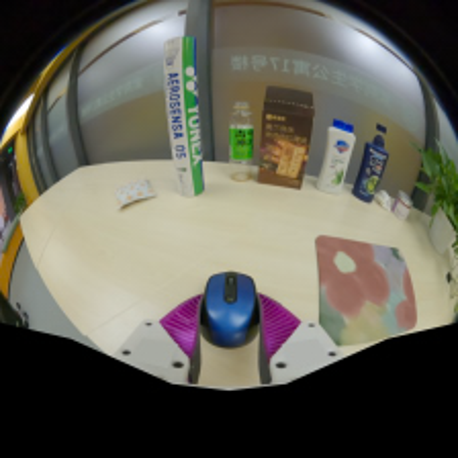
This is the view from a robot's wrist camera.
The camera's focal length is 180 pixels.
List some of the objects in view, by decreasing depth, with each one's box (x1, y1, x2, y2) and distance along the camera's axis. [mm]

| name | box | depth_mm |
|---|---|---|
| clear plastic bottle | [229, 102, 254, 182] | 367 |
| dark blue bottle | [352, 125, 388, 202] | 337 |
| white bottle | [317, 119, 356, 194] | 321 |
| brown box | [258, 86, 315, 188] | 316 |
| shuttlecock tube | [164, 37, 204, 196] | 290 |

